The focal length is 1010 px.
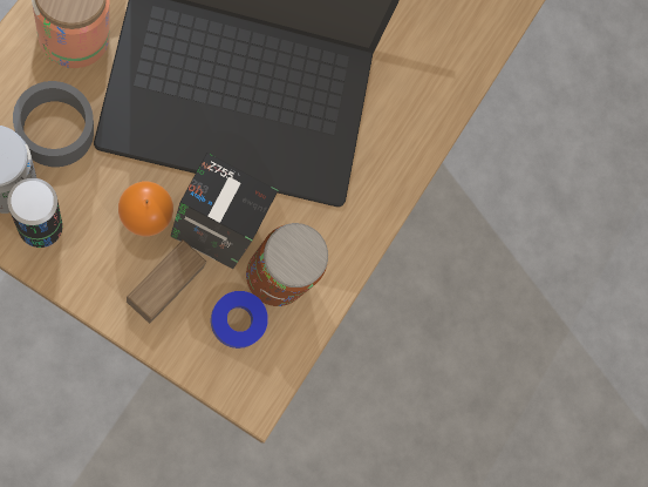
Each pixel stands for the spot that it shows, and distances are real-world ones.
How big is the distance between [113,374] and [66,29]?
954mm

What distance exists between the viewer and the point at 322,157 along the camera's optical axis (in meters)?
1.304

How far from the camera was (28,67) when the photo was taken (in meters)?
1.260

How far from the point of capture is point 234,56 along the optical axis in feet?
4.284

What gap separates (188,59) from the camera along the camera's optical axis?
1292mm

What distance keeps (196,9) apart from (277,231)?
1.172 feet

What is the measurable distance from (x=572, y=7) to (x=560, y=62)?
0.463 feet

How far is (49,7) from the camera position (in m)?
1.146

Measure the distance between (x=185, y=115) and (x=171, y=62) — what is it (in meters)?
0.071

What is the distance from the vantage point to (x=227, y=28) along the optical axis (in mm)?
1312

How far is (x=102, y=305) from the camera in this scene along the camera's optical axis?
4.004ft

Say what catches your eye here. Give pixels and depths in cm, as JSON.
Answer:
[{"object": "jar", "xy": [72, 13], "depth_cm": 115.0}, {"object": "block", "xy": [165, 282], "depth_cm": 119.5}]

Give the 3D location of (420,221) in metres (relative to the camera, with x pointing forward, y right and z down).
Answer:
(2.160, 0.205, -0.047)

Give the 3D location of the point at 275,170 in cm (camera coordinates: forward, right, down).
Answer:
(128.8, -6.1, -9.3)

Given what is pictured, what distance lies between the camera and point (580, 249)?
2224 mm
